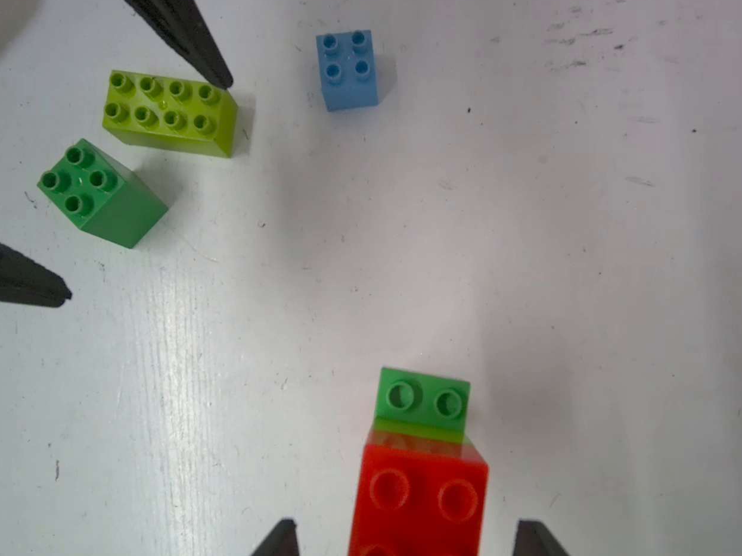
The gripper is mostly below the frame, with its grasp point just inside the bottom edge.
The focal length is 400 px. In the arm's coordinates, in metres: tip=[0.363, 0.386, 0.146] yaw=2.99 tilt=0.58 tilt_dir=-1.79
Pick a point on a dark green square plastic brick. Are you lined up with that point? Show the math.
Dark green square plastic brick: pixel (424, 400)
Where the gripper would land: (405, 546)
Offset right in the picture ≈ 0.008 m
Offset up in the picture ≈ 0.029 m
Picture right, in the arm's axes = (cos(yaw), sin(yaw)) = (cos(2.99), sin(2.99)) = (-0.989, 0.151)
Picture up, in the arm's axes = (-sin(yaw), cos(yaw)) = (-0.151, -0.989)
Move = offset right · picture right + offset up · picture up = 0.008 · (-0.989, 0.151) + 0.029 · (-0.151, -0.989) = (-0.012, -0.027) m
New position = tip + move = (0.363, 0.386) + (-0.012, -0.027) = (0.351, 0.359) m
Length of the move = √((-0.012)² + (-0.027)²) = 0.030 m
Lined up (within 0.02 m)? 0.030 ≥ 0.02, so no
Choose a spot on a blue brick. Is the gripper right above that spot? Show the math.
Blue brick: pixel (348, 77)
Where the gripper would land: (405, 546)
Offset right in the picture ≈ -0.029 m
Offset up in the picture ≈ 0.190 m
Picture right, in the arm's axes = (cos(yaw), sin(yaw)) = (cos(2.99), sin(2.99)) = (-0.989, 0.151)
Picture up, in the arm's axes = (-sin(yaw), cos(yaw)) = (-0.151, -0.989)
Move = offset right · picture right + offset up · picture up = -0.029 · (-0.989, 0.151) + 0.190 · (-0.151, -0.989) = (0.000, -0.192) m
New position = tip + move = (0.363, 0.386) + (0.000, -0.192) = (0.363, 0.194) m
Length of the move = √(0.000² + (-0.192)²) = 0.192 m
Lined up (within 0.02 m)? 0.192 ≥ 0.02, so no
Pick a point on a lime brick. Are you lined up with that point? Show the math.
Lime brick: pixel (173, 115)
Where the gripper would land: (405, 546)
Offset right in the picture ≈ -0.125 m
Offset up in the picture ≈ 0.166 m
Picture right, in the arm's axes = (cos(yaw), sin(yaw)) = (cos(2.99), sin(2.99)) = (-0.989, 0.151)
Picture up, in the arm's axes = (-sin(yaw), cos(yaw)) = (-0.151, -0.989)
Move = offset right · picture right + offset up · picture up = -0.125 · (-0.989, 0.151) + 0.166 · (-0.151, -0.989) = (0.099, -0.183) m
New position = tip + move = (0.363, 0.386) + (0.099, -0.183) = (0.462, 0.203) m
Length of the move = √(0.099² + (-0.183)²) = 0.208 m
Lined up (within 0.02 m)? 0.208 ≥ 0.02, so no
